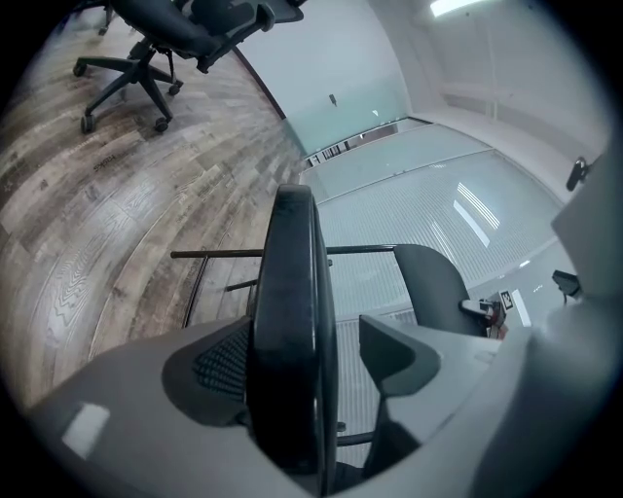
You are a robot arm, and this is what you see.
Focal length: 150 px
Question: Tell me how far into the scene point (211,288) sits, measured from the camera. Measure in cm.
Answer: About 55.3 centimeters.

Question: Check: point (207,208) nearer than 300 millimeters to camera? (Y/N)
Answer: N.

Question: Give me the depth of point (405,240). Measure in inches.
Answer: About 30.8 inches.

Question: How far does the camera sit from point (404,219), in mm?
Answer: About 868 millimeters.

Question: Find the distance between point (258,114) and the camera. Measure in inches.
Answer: About 56.4 inches.

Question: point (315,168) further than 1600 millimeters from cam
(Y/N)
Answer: Y.

